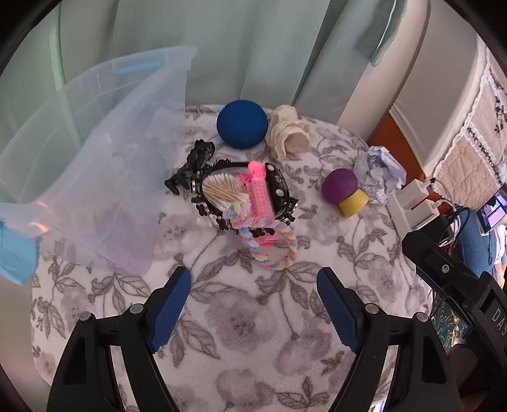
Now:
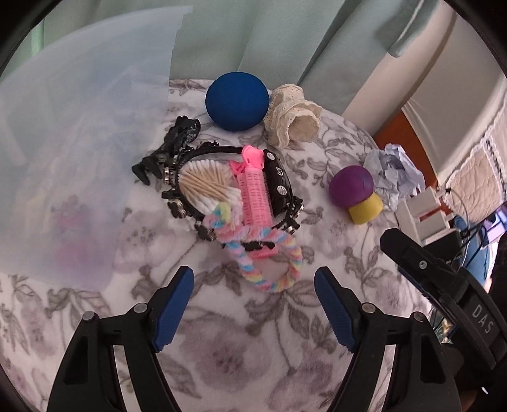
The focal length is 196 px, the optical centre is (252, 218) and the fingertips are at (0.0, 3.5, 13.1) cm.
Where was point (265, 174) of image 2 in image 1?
[267, 182]
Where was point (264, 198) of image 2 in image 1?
[266, 199]
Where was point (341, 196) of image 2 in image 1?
[331, 194]
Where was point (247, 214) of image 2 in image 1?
[254, 212]
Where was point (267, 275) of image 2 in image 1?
[271, 257]
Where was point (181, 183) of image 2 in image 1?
[204, 191]
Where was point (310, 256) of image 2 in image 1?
[306, 243]
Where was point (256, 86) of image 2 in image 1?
[256, 111]
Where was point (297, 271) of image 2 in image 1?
[294, 252]
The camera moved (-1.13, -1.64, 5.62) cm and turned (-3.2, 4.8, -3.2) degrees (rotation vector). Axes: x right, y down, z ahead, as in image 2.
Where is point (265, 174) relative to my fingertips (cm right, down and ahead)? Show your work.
Same point in image 1: (267, 182)
Lens distortion: small
Corrected for the turn = (267, 182) rotated by (3.2, -4.8, 3.2) degrees = (253, 171)
Shift in x = 253 - 265 = -12 px
Pixels from centre = 253 - 252 = 1 px
Depth = (focal length * move right - pixels from centre * move ahead) / shift = (196 * (-1.13) - 1 * 5.62) / (-12) = (-221.48 - 5.62) / (-12) = -227.1 / (-12) = 18.9 cm
Right of the camera = (x - centre x) * depth / focal length = (265 - 252) * 18.9 / 196 = 1.3 cm
Down from the camera = (y - centre y) * depth / focal length = (174 - 218) * 18.9 / 196 = -4.2 cm
Offset = (right, down, depth) - fingertips = (1.3, -4.2, 18.9) - (0.0, 3.5, 13.1) = (1.3, -7.7, 5.8) cm
Between the fingers? no
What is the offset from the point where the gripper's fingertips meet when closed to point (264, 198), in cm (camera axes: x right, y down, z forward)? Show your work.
Same point in image 1: (266, 199)
Lens distortion: small
Corrected for the turn = (266, 199) rotated by (3.2, -4.8, 3.2) degrees = (251, 188)
Shift in x = 251 - 264 = -13 px
Pixels from centre = 251 - 252 = -1 px
Depth = (focal length * move right - pixels from centre * move ahead) / shift = (196 * (-1.13) - (-1) * 5.62) / (-13) = (-221.48 - (-5.62)) / (-13) = -215.86 / (-13) = 16.6 cm
Right of the camera = (x - centre x) * depth / focal length = (264 - 252) * 16.6 / 196 = 1.0 cm
Down from the camera = (y - centre y) * depth / focal length = (198 - 218) * 16.6 / 196 = -1.7 cm
Offset = (right, down, depth) - fingertips = (1.0, -1.7, 16.6) - (0.0, 3.5, 13.1) = (1.0, -5.2, 3.5) cm
Between the fingers? no
